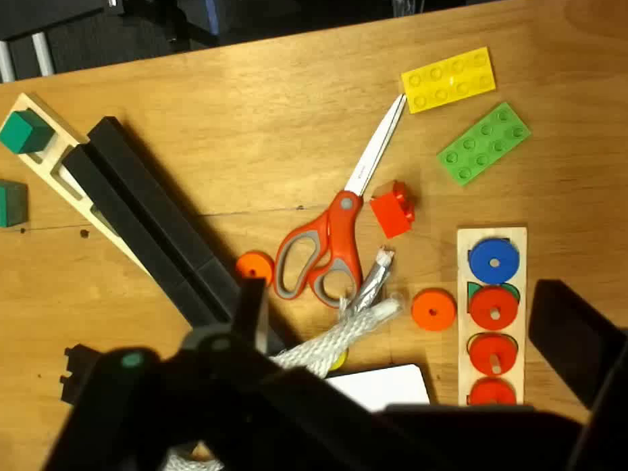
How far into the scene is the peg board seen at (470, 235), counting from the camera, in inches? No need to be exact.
Its depth is about 16 inches.
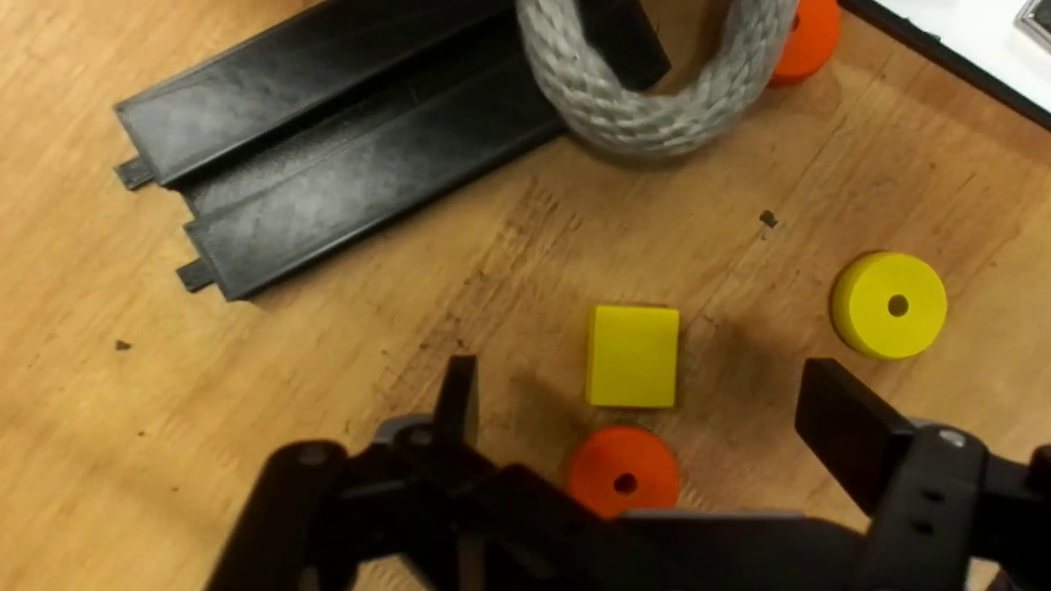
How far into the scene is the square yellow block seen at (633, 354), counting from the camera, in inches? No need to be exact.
Its depth is about 7 inches.
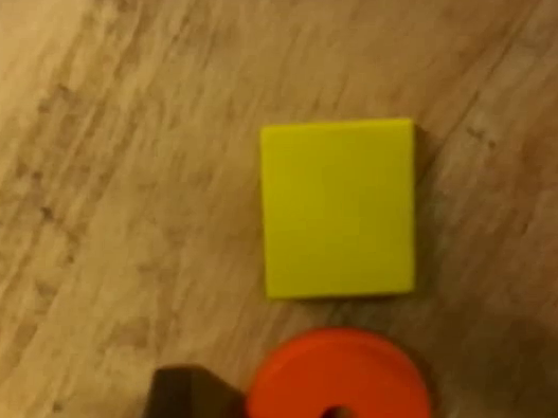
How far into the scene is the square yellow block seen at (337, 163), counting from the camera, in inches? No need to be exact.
Its depth is about 5 inches.
